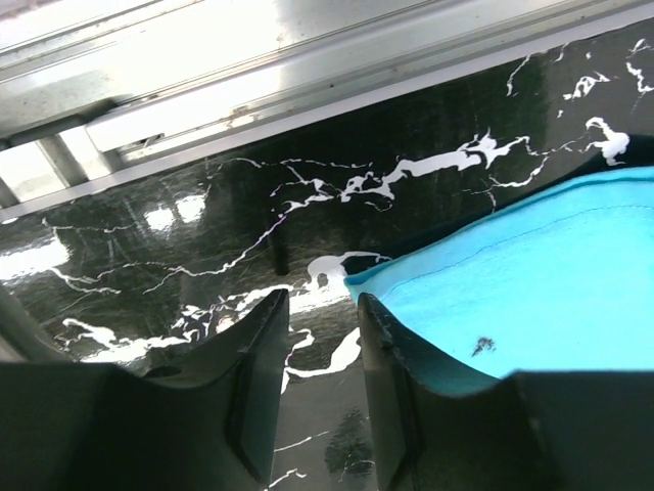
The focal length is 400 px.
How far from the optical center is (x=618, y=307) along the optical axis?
0.583ft

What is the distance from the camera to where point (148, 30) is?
14.7 centimetres

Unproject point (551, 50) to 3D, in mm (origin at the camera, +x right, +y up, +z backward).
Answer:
(68, 61, -121)

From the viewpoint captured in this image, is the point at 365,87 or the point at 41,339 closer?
the point at 365,87

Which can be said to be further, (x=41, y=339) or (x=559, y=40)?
(x=41, y=339)

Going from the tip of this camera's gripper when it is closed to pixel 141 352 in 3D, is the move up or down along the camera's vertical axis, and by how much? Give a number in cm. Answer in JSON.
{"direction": "down", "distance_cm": 2.6}

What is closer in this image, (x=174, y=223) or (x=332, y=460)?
(x=174, y=223)

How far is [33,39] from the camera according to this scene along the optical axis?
0.146 m

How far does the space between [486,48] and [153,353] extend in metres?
0.178

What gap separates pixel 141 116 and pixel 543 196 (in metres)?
0.148

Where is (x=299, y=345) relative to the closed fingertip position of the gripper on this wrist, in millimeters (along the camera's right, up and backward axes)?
(-11, -24, -29)

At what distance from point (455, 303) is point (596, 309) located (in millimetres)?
67

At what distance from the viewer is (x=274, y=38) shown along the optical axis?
0.149 metres

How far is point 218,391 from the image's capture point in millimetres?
56

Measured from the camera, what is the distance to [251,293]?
0.161 metres

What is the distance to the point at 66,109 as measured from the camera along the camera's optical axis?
0.523 ft

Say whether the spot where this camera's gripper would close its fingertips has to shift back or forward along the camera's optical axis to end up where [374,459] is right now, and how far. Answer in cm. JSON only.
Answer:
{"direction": "back", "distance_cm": 5.0}

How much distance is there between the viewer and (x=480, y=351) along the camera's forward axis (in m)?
0.187

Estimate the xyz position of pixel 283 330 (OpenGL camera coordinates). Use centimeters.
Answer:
(-1.5, -2.7, -13.0)

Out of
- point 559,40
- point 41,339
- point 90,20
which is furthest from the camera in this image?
point 41,339

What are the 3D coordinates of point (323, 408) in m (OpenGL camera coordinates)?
(-0.003, -0.082, -0.203)

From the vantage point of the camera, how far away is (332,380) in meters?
0.192

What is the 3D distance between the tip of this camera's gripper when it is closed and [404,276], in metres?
0.035

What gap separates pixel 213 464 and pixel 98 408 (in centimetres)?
3.5

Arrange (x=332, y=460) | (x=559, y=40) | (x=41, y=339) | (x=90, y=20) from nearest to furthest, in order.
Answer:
1. (x=559, y=40)
2. (x=90, y=20)
3. (x=41, y=339)
4. (x=332, y=460)

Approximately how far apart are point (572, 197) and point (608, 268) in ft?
0.140

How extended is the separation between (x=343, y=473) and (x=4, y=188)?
0.728ft
